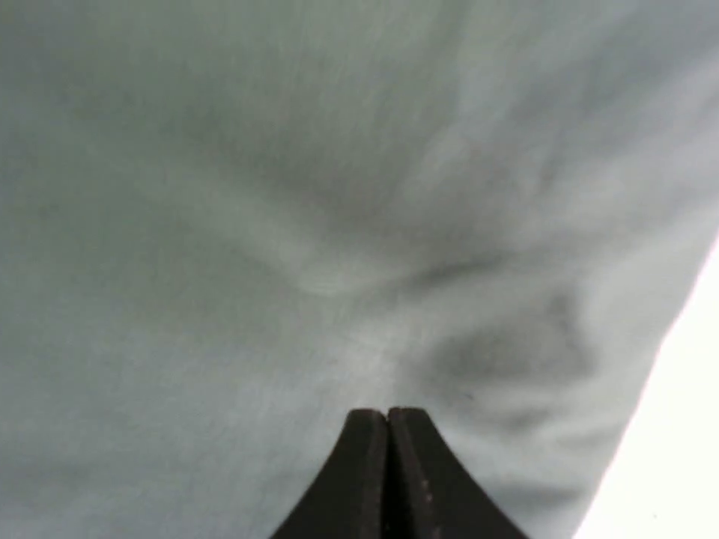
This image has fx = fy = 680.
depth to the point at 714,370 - 15cm.
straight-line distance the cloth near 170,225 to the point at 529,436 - 10cm.
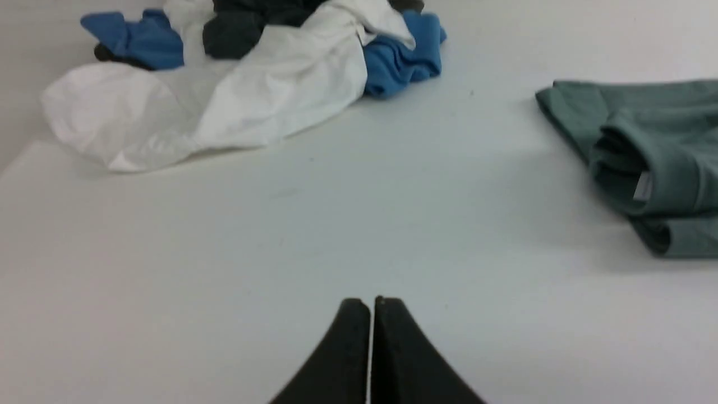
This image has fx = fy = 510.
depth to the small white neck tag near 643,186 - 32cm.
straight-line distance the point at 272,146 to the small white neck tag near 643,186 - 28cm.
